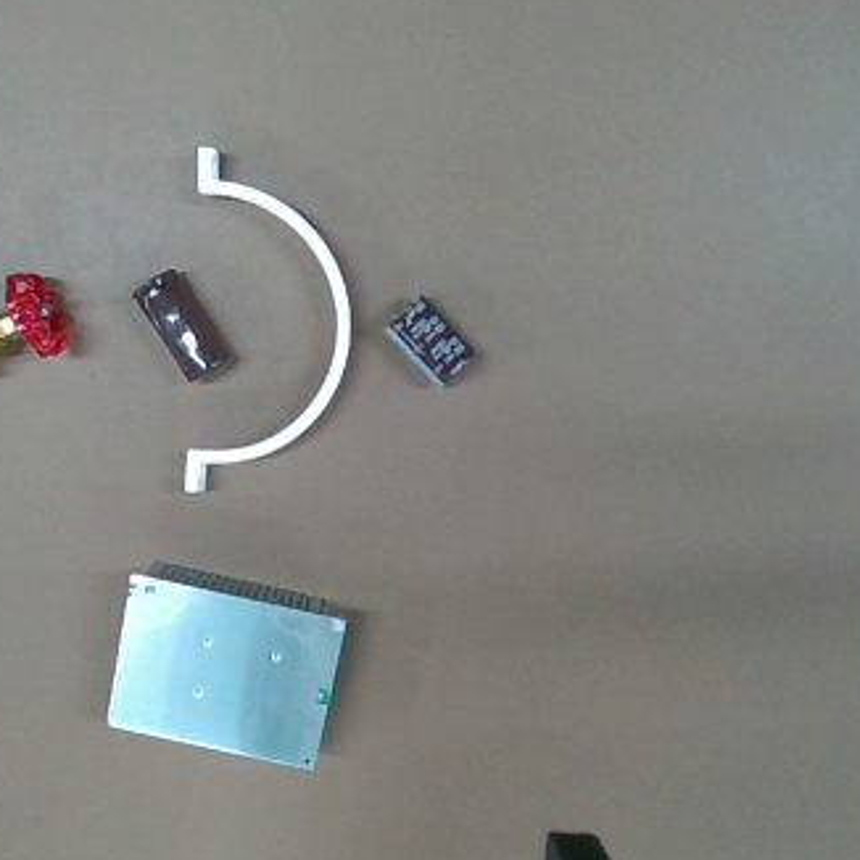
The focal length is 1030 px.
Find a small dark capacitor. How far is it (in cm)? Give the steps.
Location: (183, 325)
Endpoints: (154, 279), (216, 374)
Apparent span = sqrt((216 - 154)**2 + (374 - 279)**2) = 113 px
True span ~ 6.4 cm
Distance from the camera = focal length * true span / apparent span = 1030 * 6.4 / 113 = 58.3 cm
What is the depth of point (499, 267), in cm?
59.4
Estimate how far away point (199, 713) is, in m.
0.62
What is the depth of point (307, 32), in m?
0.58
